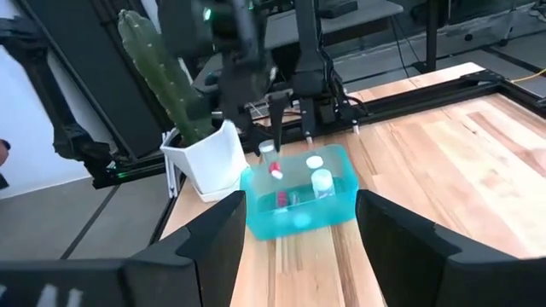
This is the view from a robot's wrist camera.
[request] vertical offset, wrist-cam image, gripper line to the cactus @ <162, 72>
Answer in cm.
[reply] 2.1 centimeters up
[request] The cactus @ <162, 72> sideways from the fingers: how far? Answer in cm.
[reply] 20.0 centimeters to the left
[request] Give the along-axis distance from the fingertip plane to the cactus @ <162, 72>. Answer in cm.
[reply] 36.9 centimeters
